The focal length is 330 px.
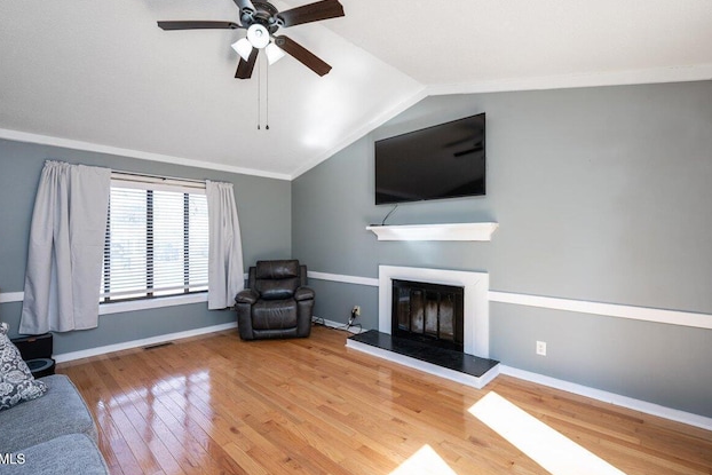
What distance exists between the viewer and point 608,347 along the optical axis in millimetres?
2642

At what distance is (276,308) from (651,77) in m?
4.20

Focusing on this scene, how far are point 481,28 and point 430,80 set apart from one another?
115 cm

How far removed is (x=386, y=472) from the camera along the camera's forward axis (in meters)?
1.86

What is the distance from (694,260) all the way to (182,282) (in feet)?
16.9

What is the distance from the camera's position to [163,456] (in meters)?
1.99

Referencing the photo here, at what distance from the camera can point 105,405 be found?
2575mm

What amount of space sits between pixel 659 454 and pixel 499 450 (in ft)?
3.10

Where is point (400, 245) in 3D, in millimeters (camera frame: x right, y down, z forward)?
(536, 94, 4004)

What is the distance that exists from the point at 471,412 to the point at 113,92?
4038mm

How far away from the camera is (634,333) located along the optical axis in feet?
8.31

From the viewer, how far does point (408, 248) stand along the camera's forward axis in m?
3.92

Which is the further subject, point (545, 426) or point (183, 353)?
point (183, 353)

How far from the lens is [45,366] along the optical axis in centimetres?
261

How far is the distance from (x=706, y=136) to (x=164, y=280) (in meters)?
5.44

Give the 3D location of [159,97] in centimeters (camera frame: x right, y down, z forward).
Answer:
(-187, -133, 311)

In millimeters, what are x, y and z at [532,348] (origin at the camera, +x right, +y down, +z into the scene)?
(1615, 1011, 3019)

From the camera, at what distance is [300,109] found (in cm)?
372

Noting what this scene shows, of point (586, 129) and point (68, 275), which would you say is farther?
point (68, 275)

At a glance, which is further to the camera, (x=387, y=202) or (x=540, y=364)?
(x=387, y=202)

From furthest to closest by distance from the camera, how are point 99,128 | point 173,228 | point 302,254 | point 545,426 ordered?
point 302,254 > point 173,228 > point 99,128 > point 545,426

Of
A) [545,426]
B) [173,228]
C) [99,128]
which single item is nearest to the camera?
[545,426]

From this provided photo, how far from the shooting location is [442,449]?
2056 mm
